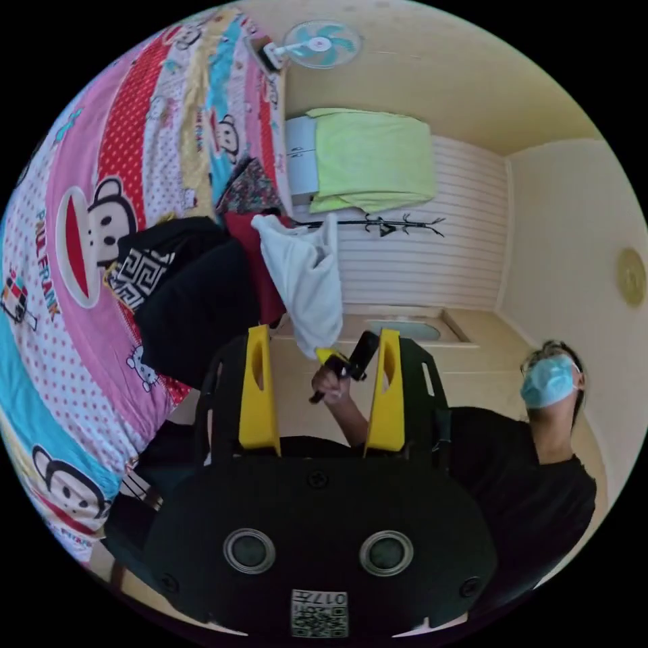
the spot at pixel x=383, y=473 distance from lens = 4.7 centimetres.
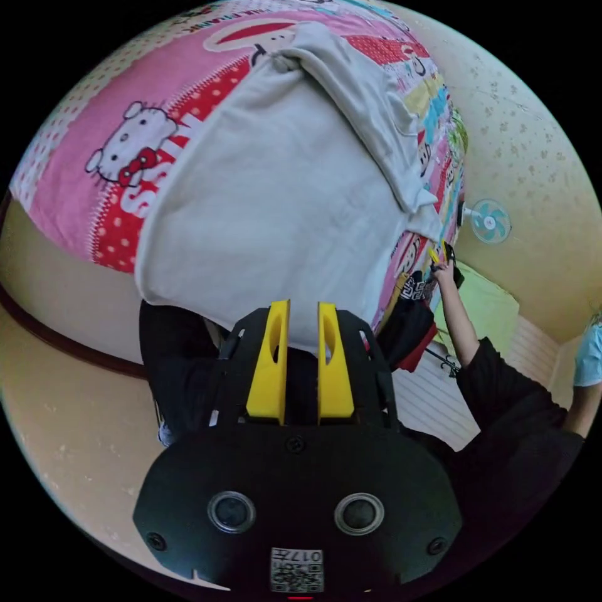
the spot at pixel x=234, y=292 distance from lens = 21.9 centimetres.
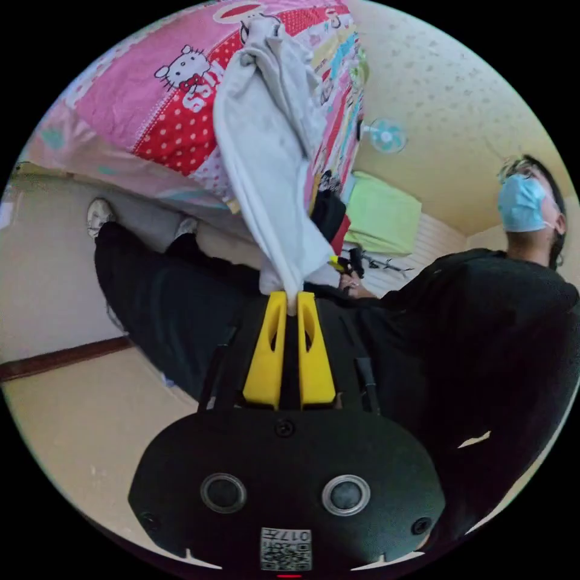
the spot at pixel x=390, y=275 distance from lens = 247.9 centimetres.
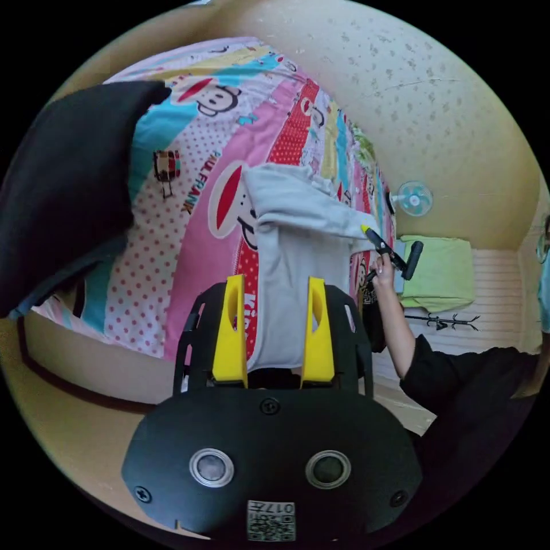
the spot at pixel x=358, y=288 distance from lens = 75.7 centimetres.
